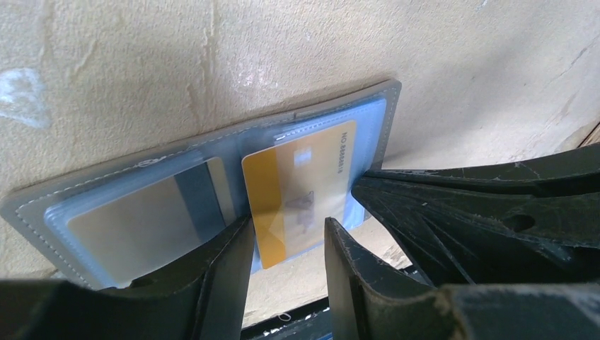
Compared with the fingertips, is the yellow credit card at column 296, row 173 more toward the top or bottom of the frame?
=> top
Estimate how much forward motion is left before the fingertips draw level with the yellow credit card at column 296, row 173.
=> roughly 14 mm
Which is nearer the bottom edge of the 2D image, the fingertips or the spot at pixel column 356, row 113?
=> the fingertips
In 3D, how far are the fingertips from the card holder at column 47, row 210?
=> roughly 93 mm
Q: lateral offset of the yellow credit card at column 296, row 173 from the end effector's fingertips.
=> 4 mm right
